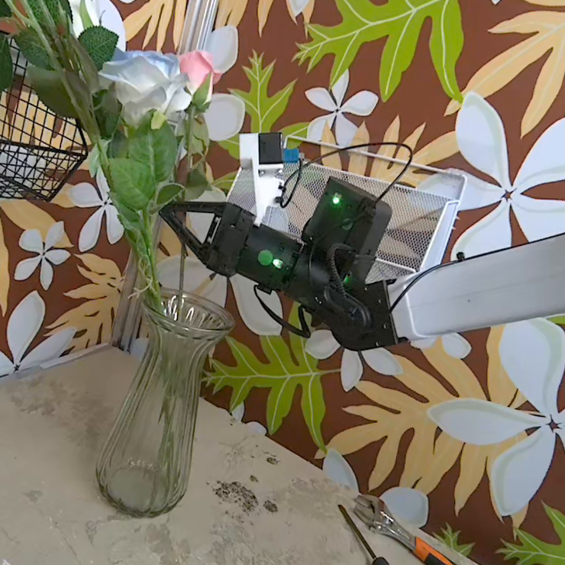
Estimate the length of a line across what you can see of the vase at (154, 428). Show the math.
True size ~ 22.6 cm
Edge pixels: (130, 514), (193, 295)
Size in pixels = sqrt((193 - 130)**2 + (514 - 295)**2) = 228 px
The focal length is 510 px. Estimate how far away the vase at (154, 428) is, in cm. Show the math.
Depth = focal length * true size / size in pixels = 510 * 22.6 / 228 = 50.6 cm
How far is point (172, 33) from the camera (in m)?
0.776
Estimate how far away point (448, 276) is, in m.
0.439
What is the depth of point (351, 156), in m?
0.723
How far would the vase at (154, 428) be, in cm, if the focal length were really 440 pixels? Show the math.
Depth = focal length * true size / size in pixels = 440 * 22.6 / 228 = 43.6 cm
